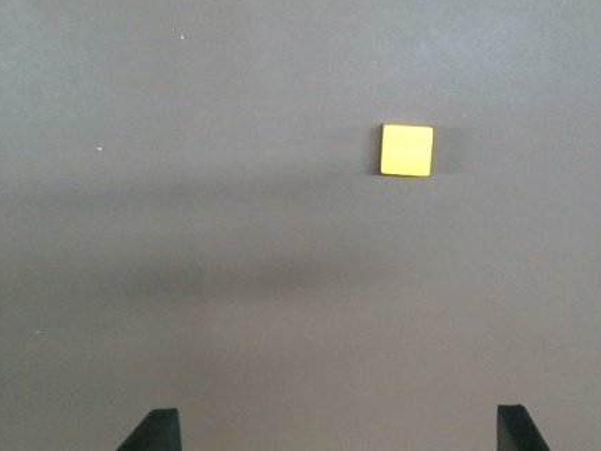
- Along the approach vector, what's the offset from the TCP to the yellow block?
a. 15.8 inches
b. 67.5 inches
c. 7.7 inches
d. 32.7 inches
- a
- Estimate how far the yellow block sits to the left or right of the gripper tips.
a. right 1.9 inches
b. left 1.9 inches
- a
